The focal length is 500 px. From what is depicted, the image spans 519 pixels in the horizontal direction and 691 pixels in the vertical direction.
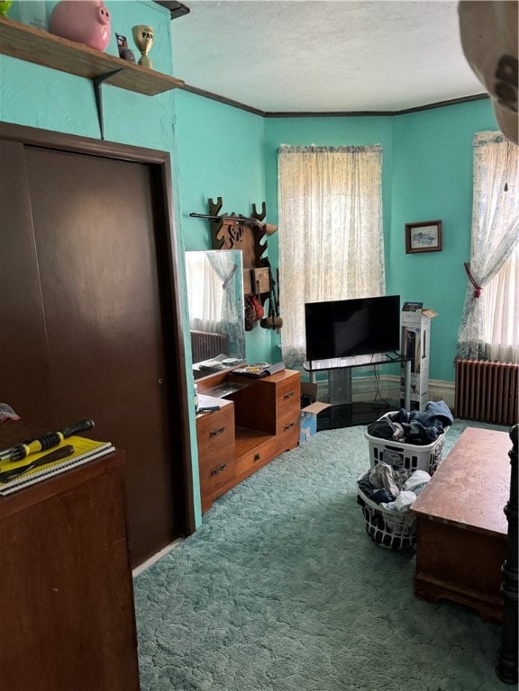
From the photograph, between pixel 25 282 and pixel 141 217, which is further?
pixel 141 217

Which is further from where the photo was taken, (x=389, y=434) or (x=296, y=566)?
(x=389, y=434)

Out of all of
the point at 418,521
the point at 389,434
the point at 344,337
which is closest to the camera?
the point at 418,521

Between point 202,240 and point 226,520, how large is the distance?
6.32 feet

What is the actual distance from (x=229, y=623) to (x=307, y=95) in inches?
140

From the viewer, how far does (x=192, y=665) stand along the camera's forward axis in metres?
1.84

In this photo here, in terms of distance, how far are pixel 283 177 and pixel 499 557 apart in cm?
338

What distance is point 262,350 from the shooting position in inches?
173

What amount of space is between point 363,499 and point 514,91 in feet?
7.27

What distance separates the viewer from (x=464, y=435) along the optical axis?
2820mm

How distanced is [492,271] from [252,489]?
265 cm

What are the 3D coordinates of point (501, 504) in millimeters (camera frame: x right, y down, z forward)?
(1014, 666, 2100)

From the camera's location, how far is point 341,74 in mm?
3352

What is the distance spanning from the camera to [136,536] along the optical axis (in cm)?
241

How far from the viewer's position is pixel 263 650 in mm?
1897

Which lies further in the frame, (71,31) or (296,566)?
(296,566)

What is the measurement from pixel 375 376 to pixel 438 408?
1.63 m

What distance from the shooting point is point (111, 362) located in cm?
222

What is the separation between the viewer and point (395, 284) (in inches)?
184

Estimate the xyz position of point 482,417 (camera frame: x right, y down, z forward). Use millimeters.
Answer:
(1869, 600, 4199)

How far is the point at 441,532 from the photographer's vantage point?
2.06 metres

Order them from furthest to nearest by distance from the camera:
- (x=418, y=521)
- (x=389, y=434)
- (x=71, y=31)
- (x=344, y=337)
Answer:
(x=344, y=337)
(x=389, y=434)
(x=418, y=521)
(x=71, y=31)

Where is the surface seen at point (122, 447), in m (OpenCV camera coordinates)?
(-0.63, 0.47, 2.31)
